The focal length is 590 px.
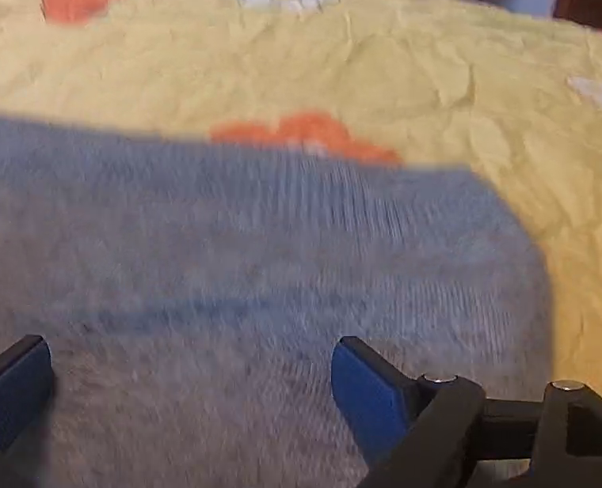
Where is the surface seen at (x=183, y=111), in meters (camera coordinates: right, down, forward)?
(-0.064, -0.074, 0.316)

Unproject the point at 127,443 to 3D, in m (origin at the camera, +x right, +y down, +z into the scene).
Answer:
(-0.041, 0.049, 0.134)

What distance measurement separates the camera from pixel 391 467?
7.2 centimetres

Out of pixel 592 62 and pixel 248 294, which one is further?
pixel 592 62

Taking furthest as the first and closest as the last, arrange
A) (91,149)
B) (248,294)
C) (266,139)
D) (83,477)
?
(266,139) → (91,149) → (248,294) → (83,477)

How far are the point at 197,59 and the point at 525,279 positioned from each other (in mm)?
272

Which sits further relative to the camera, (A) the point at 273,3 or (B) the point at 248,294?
(A) the point at 273,3

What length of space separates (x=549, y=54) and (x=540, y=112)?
0.143m

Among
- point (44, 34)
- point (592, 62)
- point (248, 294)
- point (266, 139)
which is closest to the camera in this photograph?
point (248, 294)

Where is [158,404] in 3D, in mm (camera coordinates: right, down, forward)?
(-35, 42, 144)

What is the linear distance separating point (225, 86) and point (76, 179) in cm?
14.6

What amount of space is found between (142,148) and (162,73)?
12.6 centimetres

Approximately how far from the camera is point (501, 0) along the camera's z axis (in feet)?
6.504

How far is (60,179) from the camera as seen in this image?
0.732 ft

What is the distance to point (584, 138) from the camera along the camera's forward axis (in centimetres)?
33.8

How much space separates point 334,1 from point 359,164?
31.6 cm

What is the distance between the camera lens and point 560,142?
330mm

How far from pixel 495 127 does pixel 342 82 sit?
0.330 ft

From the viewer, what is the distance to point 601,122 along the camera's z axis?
14.37 inches

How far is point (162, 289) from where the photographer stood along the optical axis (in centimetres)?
17.7

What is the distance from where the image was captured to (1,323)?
15.4 centimetres

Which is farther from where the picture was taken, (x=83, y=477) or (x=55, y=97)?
(x=55, y=97)

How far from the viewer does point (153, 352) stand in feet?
0.516
